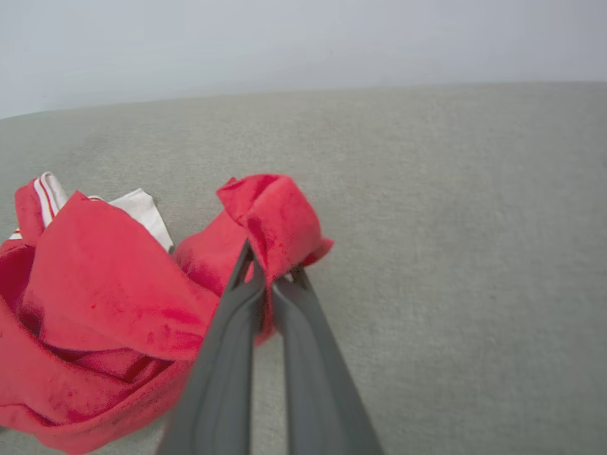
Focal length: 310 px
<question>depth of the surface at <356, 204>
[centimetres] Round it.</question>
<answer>Roughly 26 cm</answer>
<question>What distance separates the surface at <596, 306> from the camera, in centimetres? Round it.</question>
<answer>Roughly 21 cm</answer>
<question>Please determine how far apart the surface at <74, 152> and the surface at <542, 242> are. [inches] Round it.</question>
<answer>Roughly 19 in</answer>
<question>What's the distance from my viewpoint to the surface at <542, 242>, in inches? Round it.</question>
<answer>Roughly 9 in</answer>
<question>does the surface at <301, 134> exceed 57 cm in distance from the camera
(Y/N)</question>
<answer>N</answer>
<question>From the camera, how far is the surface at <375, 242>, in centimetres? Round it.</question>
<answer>Roughly 24 cm</answer>
